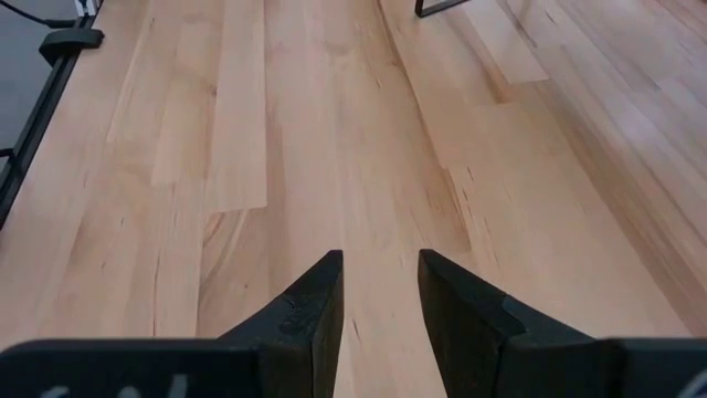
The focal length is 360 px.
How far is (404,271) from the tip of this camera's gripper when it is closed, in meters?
0.135

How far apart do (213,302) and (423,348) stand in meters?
0.134

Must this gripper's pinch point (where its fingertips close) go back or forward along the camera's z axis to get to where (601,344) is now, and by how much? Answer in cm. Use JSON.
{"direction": "back", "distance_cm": 7.0}

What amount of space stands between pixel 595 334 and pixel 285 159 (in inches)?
9.66

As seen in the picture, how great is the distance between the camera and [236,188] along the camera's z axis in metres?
0.278

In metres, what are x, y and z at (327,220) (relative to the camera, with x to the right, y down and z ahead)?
(-0.016, 0.014, 0.261)

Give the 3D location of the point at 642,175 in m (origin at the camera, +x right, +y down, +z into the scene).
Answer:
(0.232, -0.020, 0.280)

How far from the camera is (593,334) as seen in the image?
0.214 m

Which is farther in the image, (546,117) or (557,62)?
(557,62)

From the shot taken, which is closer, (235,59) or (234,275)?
(234,275)

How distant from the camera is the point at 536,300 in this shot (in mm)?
226

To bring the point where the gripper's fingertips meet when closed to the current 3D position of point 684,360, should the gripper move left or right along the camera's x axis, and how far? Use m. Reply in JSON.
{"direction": "right", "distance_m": 0.022}

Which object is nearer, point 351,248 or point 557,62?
point 351,248

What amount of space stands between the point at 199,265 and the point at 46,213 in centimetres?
13.3

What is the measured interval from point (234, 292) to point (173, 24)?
340 mm

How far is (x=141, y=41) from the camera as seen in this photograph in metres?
0.390

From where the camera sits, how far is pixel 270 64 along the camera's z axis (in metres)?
0.364

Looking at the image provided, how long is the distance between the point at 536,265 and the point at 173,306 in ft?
0.785

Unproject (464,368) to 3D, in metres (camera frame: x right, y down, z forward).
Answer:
(0.024, 0.035, 0.074)

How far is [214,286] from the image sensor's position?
9.22 inches

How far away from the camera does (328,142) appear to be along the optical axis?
304 mm

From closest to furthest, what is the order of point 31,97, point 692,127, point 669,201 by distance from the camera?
point 669,201 → point 692,127 → point 31,97

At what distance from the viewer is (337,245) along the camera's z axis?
0.819 feet

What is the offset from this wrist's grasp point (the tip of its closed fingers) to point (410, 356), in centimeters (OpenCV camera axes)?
(2.5, 7.3, 10.0)

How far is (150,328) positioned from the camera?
219 mm

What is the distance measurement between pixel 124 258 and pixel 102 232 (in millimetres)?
31

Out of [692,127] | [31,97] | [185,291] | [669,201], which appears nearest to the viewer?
[185,291]
